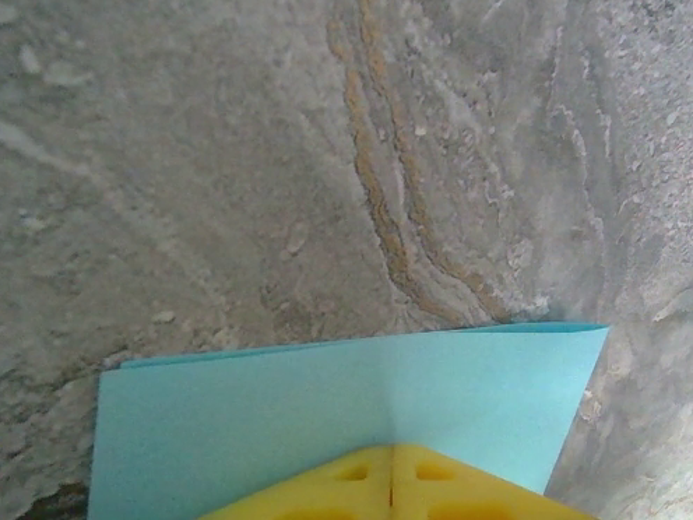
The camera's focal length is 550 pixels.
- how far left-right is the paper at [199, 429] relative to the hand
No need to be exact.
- left 23 mm
